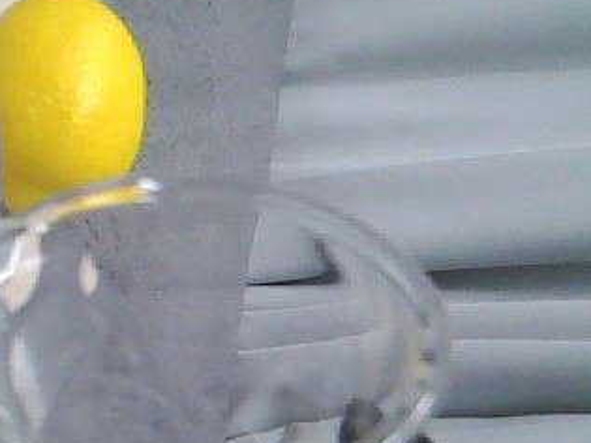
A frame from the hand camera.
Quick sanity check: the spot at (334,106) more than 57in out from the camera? no
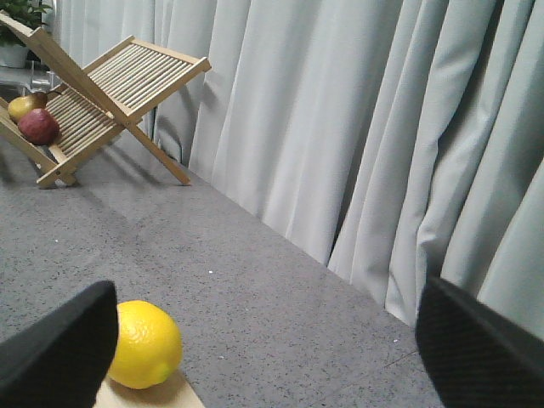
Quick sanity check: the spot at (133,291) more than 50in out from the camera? no
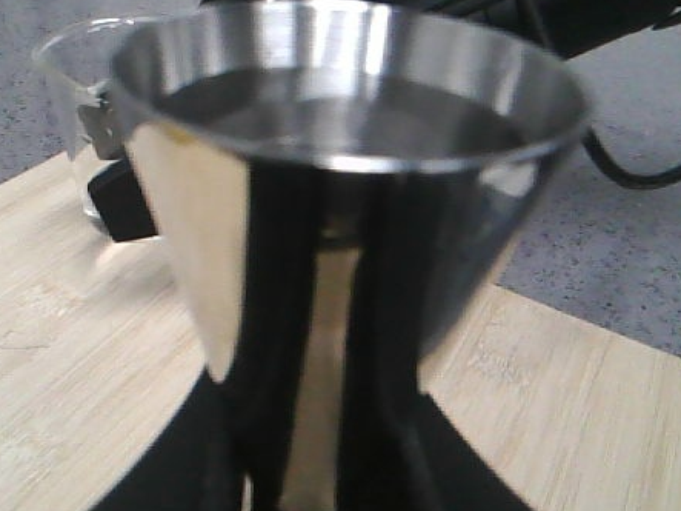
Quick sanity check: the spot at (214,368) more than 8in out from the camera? no
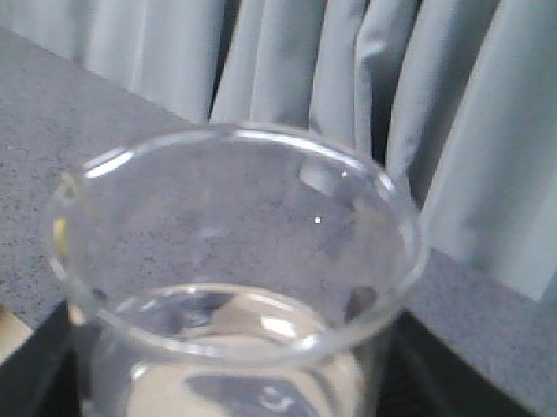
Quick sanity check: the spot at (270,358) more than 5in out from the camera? no
